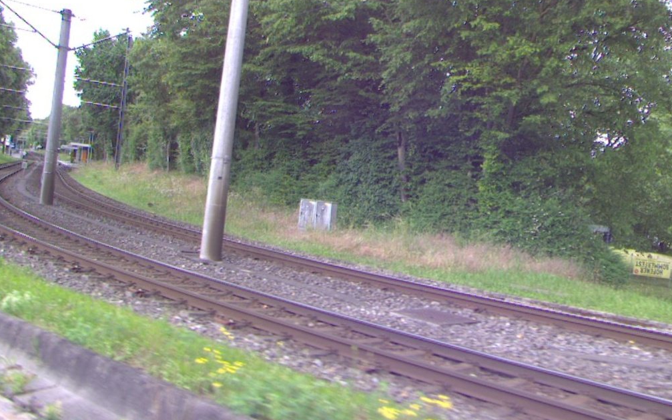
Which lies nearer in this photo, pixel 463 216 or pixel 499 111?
pixel 499 111

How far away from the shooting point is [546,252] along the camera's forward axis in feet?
60.9

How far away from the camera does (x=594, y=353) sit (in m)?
7.81

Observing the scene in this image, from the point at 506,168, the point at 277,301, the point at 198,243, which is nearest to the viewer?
the point at 277,301

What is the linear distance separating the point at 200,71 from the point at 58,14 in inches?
226

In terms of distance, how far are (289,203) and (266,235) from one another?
5.81m

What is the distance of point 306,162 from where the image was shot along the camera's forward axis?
27.1 meters

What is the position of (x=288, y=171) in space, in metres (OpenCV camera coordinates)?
(-1.90, -1.56, 27.79)

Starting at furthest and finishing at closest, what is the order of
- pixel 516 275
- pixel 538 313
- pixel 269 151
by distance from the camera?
1. pixel 269 151
2. pixel 516 275
3. pixel 538 313

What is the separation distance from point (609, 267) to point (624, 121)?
491 cm

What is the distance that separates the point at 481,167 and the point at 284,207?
10.7 meters

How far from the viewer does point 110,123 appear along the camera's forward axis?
6426cm

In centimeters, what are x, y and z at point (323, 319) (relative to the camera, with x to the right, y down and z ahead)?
(-14, 137, 857)

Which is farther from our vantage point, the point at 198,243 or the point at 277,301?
the point at 198,243

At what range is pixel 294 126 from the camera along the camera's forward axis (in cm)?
2635

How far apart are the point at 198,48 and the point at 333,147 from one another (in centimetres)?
788

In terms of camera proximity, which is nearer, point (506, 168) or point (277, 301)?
point (277, 301)

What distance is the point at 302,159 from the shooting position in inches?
1064

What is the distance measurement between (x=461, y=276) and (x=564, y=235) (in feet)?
18.5

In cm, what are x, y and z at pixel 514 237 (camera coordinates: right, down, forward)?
(528, 79, 1903)

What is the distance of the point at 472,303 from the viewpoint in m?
10.5

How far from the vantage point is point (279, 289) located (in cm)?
1108

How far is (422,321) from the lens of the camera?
877 centimetres
